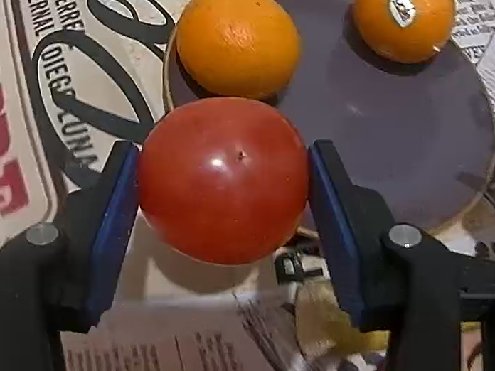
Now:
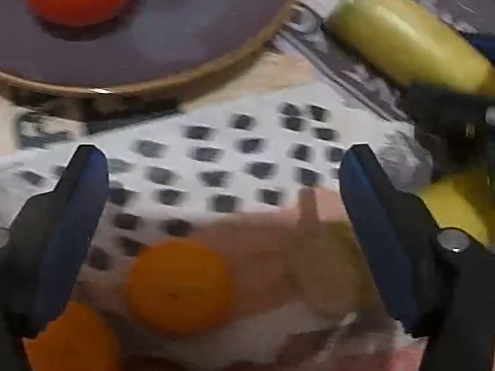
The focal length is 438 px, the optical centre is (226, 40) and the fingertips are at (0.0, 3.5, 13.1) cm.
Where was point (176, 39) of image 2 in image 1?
[412, 195]
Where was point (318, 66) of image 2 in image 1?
out of view
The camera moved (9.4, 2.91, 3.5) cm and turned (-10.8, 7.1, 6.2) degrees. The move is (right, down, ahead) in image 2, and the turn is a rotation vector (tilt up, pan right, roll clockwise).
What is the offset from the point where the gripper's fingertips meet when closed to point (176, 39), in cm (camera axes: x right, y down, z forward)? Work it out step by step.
Match in image 1: (412, 195)
Lens distortion: too large to triangulate
Estimated depth ≈ 18.5 cm
Right of the camera = (x - centre x) * depth / focal length = (176 - 226) * 18.5 / 438 = -2.1 cm
Down from the camera = (y - centre y) * depth / focal length = (39 - 40) * 18.5 / 438 = 0.0 cm
From the fingertips = (right, down, depth) - fingertips = (-2.1, 0.0, 18.5) - (0.0, 3.5, 13.1) = (-2.1, -3.5, 5.4) cm
Between the fingers? no
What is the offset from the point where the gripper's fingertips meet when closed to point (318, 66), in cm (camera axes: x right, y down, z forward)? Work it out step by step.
Match in image 1: out of view, so can't triangulate
Estimated depth ≈ 19.9 cm
Right of the camera = (x - centre x) * depth / focal length = (318 - 226) * 19.9 / 438 = 4.2 cm
Down from the camera = (y - centre y) * depth / focal length = (66 - 40) * 19.9 / 438 = 1.2 cm
From the fingertips = (right, down, depth) - fingertips = (4.2, 1.2, 19.9) - (0.0, 3.5, 13.1) = (4.2, -2.3, 6.8) cm
Between the fingers? no
